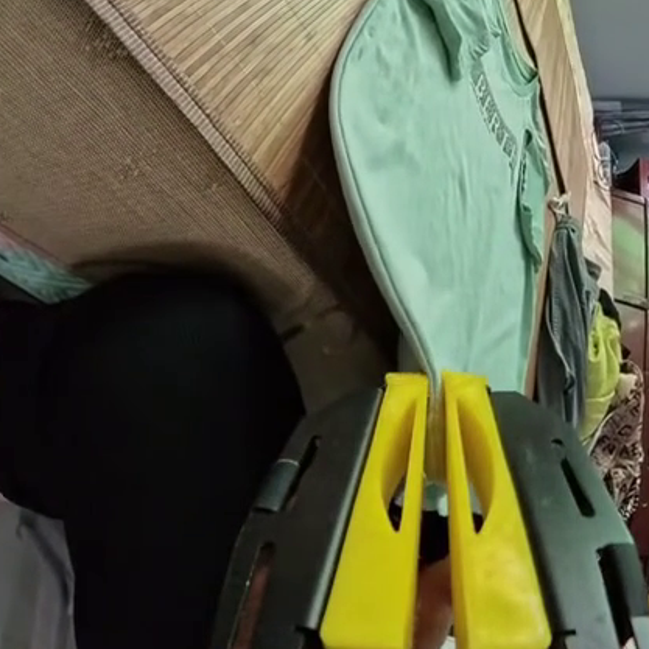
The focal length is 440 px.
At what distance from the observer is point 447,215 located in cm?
40.2

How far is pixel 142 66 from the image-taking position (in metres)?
0.162

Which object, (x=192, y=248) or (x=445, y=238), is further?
(x=445, y=238)

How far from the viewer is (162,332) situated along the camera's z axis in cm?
21.8

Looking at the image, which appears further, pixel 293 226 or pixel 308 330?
pixel 308 330

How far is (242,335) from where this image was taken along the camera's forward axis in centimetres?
23.5

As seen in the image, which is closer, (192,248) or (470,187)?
(192,248)

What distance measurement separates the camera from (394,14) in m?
0.309

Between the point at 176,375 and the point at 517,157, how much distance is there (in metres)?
0.592

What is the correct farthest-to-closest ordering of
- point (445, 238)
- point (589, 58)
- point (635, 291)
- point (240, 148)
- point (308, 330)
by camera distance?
point (589, 58)
point (635, 291)
point (445, 238)
point (308, 330)
point (240, 148)

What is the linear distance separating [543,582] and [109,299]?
10.02 inches

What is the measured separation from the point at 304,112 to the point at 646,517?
1.466 metres

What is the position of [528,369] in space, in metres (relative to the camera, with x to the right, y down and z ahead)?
(0.322, 0.067, 0.643)

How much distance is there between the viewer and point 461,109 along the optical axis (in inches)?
17.00

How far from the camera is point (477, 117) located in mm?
472

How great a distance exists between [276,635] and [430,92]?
0.416m

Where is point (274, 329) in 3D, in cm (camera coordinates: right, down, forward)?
(-3.0, 0.2, 26.6)

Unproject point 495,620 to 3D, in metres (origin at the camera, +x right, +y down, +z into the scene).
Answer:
(0.025, 0.046, 0.054)

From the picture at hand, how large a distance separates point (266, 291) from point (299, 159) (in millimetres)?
78

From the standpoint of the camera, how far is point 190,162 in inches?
7.99

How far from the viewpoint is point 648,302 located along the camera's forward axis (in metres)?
1.403

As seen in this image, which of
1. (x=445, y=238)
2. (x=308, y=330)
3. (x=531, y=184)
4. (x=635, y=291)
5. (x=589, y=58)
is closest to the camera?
(x=308, y=330)

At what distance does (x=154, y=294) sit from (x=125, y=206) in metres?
0.049
